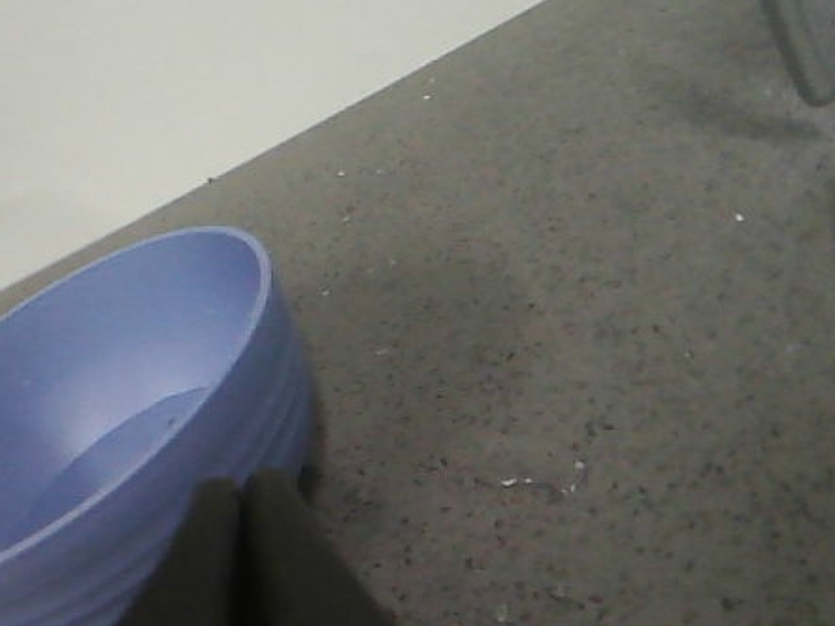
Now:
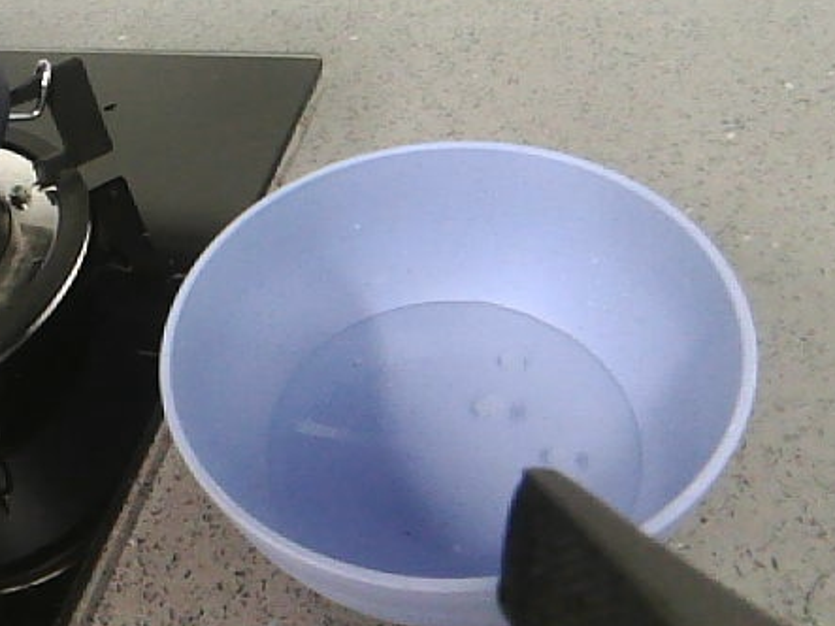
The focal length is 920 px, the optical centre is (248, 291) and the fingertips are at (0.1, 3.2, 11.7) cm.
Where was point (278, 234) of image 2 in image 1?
out of view
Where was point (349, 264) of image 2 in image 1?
[37, 420]
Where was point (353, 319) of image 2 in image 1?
[65, 464]
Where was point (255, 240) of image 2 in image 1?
out of view
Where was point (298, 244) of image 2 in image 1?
out of view
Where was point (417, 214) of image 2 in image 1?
[73, 350]
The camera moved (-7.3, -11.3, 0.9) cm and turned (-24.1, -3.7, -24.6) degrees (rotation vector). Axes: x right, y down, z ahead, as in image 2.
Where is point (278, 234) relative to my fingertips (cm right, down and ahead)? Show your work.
In image 1: out of view, so can't triangulate
Depth ≈ 30.8 cm
Right of the camera = (x − centre x) × depth / focal length = (278 − 248) × 30.8 / 920 = 1.0 cm
Down from the camera = (y − centre y) × depth / focal length = (234 − 291) × 30.8 / 920 = -1.9 cm
From the fingertips = (right, down, depth) − fingertips = (1.0, -1.9, 30.8) − (0.1, 3.2, 11.7) = (0.9, -5.1, 19.1) cm
Would closing now pinch that exact spot? no
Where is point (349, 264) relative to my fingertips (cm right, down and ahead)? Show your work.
In image 1: (37, 420)
Lens distortion: small
With the camera's turn undone = (37, 420) rotated by (24.1, 3.7, 24.6) degrees = (138, -55)
Parallax in y = -55 − 264 = -319 px
Pixels from centre = -55 − 291 = -346 px
Depth = (focal length × move down − pixels from centre × move ahead) / parallax = (920 × (-11.3) − (-346) × 0.9) / (-319) = (-10396 − (-311.4)) / (-319) = -10084.6 / (-319) = 31.6 cm
Right of the camera = (x − centre x) × depth / focal length = (349 − 248) × 31.6 / 920 = 3.5 cm
Down from the camera = (y − centre y) × depth / focal length = (264 − 291) × 31.6 / 920 = -0.9 cm
From the fingertips = (right, down, depth) − fingertips = (3.5, -0.9, 31.6) − (0.1, 3.2, 11.7) = (3.4, -4.1, 19.9) cm
Would closing now pinch that exact spot? no
